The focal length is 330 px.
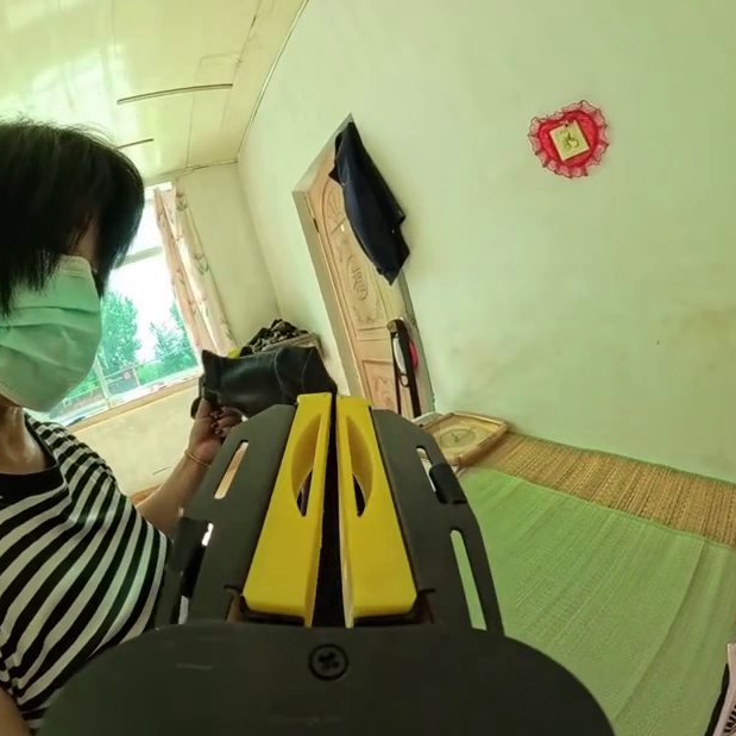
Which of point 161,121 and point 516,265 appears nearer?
point 516,265

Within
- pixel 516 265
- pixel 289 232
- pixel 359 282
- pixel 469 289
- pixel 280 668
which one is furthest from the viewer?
pixel 289 232

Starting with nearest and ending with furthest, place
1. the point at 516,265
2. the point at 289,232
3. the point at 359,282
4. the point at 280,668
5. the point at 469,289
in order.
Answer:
the point at 280,668 < the point at 516,265 < the point at 469,289 < the point at 359,282 < the point at 289,232

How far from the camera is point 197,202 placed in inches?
134.68

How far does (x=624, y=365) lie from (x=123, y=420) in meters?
4.649

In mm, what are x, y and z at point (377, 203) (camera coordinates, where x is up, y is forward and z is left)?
(912, 1761, -67)

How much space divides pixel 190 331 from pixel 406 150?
3.111 meters

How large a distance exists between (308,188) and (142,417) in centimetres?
324.0

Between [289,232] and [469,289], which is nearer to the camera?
[469,289]

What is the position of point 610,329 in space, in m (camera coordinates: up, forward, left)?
(0.159, 1.066, -0.896)

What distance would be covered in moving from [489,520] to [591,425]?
62.0 cm

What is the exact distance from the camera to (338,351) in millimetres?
3128

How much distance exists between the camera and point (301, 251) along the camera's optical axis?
3.029 metres

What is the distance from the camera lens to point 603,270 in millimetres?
1015

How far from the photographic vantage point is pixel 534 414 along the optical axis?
4.929ft

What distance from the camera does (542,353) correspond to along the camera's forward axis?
1.360 metres

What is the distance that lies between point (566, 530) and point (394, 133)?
1918mm

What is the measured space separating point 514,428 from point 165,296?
3.917 metres

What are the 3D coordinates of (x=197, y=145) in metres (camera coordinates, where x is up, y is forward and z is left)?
(2.504, 2.945, 1.772)

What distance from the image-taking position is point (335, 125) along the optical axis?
1882 mm

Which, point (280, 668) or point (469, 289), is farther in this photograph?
point (469, 289)

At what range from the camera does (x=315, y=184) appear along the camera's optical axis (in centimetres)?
251.4

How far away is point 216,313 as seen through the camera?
3.604m
